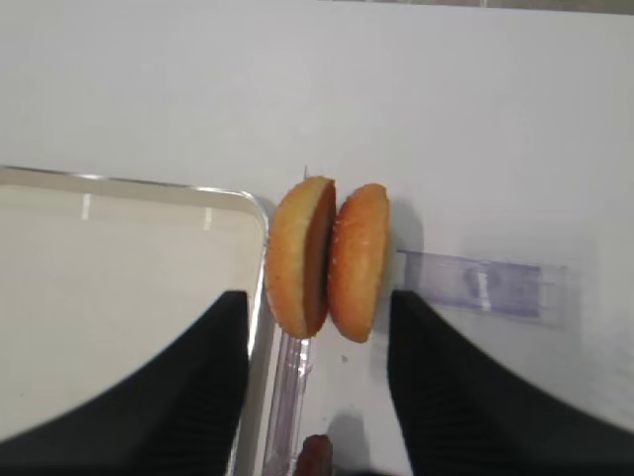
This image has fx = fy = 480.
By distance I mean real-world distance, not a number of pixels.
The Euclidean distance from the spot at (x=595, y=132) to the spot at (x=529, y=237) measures 86 millimeters.
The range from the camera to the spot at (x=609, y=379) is 305 millimeters.
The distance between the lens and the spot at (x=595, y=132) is 332 millimeters.
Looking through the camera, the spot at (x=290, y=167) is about 360 millimeters away.
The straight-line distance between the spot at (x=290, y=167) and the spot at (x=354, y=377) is 156 millimeters.
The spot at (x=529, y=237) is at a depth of 325 millimeters.
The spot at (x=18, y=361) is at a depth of 358 millimeters.
